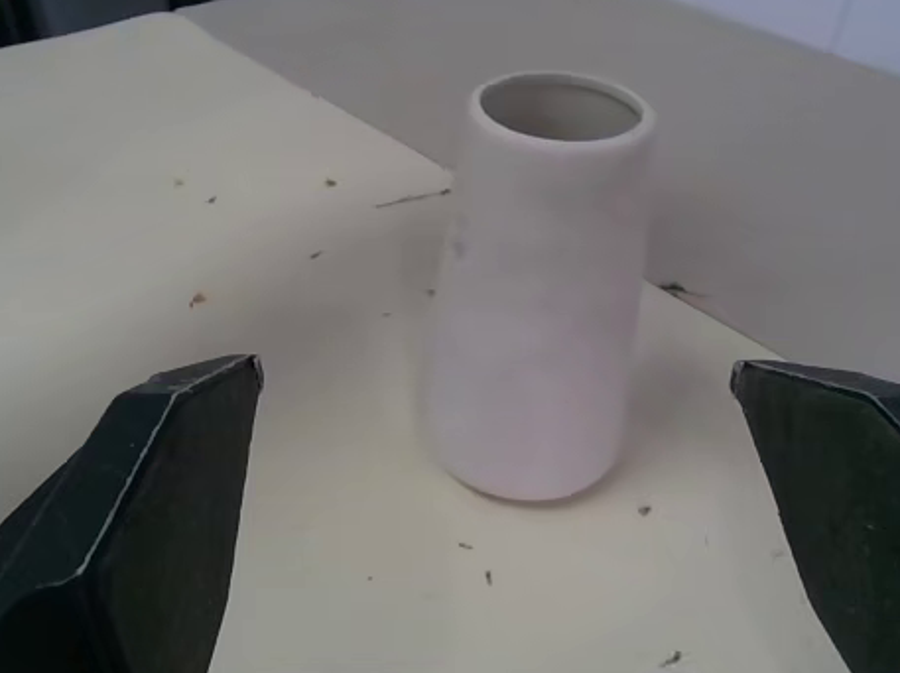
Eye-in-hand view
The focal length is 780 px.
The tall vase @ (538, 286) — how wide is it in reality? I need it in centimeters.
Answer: About 7cm.
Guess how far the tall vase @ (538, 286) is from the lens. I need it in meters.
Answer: Depth: 0.23m.
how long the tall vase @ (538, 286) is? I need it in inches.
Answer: I'd put the tall vase @ (538, 286) at 6in.
